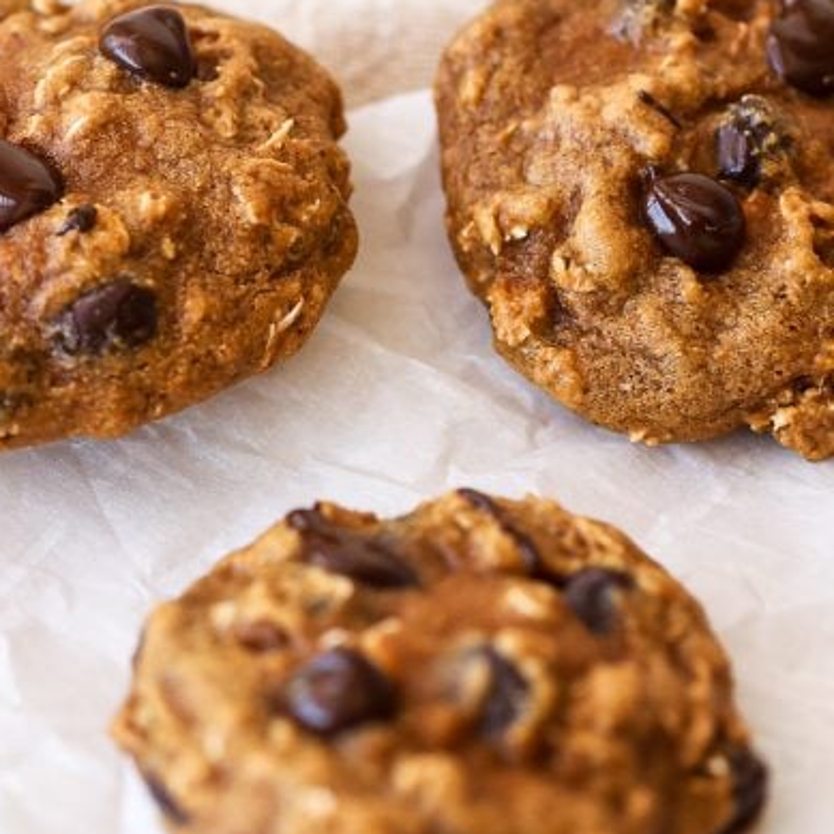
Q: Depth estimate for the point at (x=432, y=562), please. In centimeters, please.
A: The depth is 35.4 centimeters.
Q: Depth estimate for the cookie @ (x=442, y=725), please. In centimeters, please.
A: The depth is 33.4 centimeters.
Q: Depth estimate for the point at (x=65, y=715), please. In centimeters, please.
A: The depth is 35.9 centimeters.
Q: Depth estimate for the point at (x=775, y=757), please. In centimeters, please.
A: The depth is 35.2 centimeters.
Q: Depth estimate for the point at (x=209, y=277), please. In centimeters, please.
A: The depth is 37.8 centimeters.
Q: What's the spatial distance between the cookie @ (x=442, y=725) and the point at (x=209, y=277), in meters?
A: Looks like 0.065 meters.
